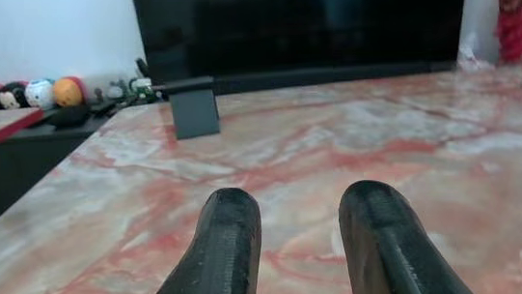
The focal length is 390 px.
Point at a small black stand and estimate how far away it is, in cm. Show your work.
Position in the image: (192, 100)
Edges: (182, 80), (191, 137)
Span in pixels = sqrt((191 - 182)^2 + (137 - 80)^2) = 58 px
True span: about 8.7 cm
Depth = focal length * true span / span in pixels = 390 * 8.7 / 58 = 58.5 cm
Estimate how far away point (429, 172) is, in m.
0.403
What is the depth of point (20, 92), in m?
1.457
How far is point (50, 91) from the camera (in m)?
1.455
